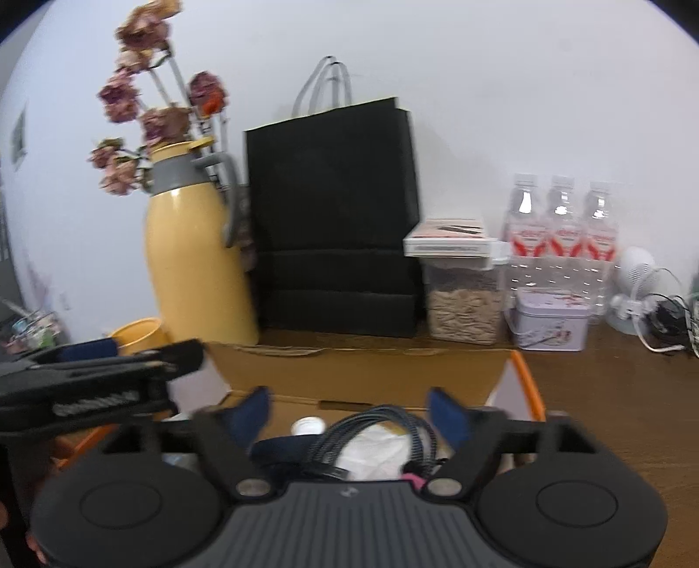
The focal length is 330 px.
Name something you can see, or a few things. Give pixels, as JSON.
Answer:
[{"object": "braided cable", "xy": [371, 431]}]

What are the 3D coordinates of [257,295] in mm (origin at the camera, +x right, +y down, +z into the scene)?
(-157, -34, 535)

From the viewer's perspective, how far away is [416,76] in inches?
15.94

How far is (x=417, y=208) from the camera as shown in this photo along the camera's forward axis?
43.8 centimetres

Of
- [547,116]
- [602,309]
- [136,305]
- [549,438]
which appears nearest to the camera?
[549,438]

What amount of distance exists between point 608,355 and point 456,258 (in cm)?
26.2

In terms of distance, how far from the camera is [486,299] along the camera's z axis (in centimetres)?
39.0

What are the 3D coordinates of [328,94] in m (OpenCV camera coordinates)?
(-0.038, -0.377, 0.460)

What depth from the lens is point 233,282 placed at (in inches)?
16.75

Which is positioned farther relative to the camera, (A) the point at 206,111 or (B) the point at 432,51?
(B) the point at 432,51

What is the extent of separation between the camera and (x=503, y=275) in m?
0.37

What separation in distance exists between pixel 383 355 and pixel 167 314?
30.7 cm

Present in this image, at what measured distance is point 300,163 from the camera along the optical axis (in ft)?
1.40

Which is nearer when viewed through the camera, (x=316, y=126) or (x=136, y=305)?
(x=316, y=126)

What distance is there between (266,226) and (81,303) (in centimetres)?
117.2

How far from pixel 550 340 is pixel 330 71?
54.2 centimetres

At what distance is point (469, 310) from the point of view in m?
0.40

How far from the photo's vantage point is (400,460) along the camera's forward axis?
0.18m
